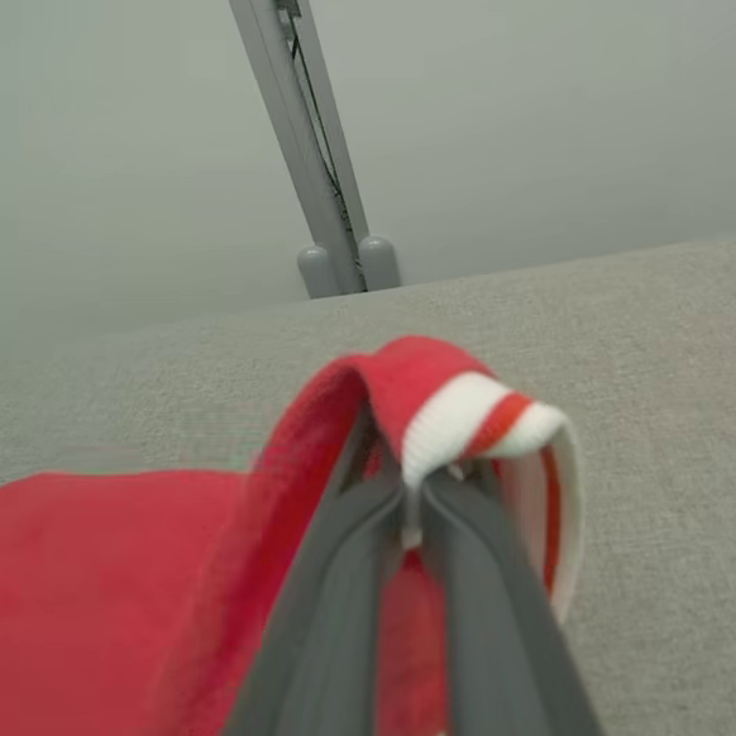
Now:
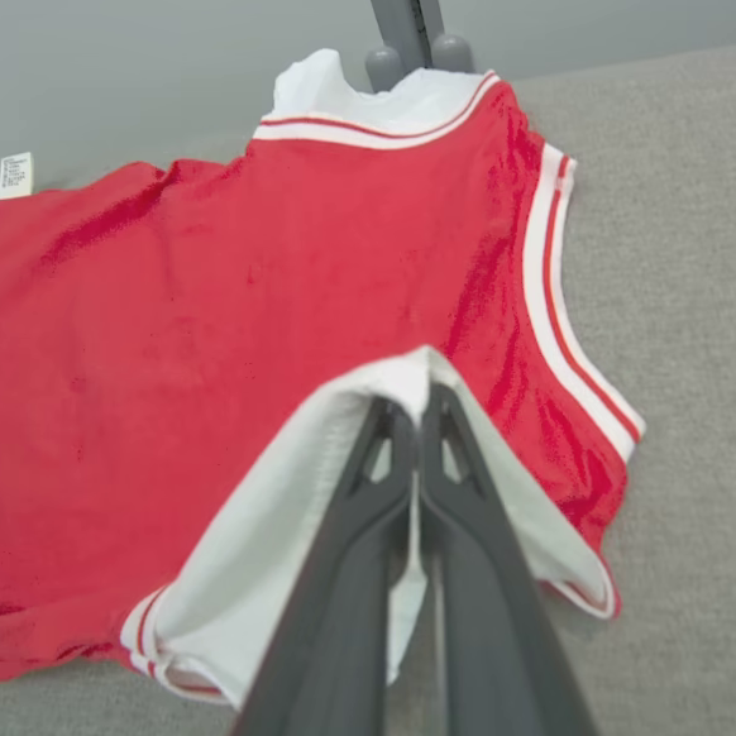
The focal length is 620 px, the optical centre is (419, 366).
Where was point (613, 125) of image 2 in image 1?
[513, 325]
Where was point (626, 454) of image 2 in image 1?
hidden
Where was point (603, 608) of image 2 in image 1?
out of view
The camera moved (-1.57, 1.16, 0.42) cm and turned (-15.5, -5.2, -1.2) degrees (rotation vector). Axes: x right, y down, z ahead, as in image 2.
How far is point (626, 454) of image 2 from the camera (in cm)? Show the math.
Same point in image 1: hidden, so can't triangulate
Depth ~ 20.6 cm
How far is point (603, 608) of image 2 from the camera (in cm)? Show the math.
Same point in image 1: out of view, so can't triangulate
Depth ~ 19.1 cm
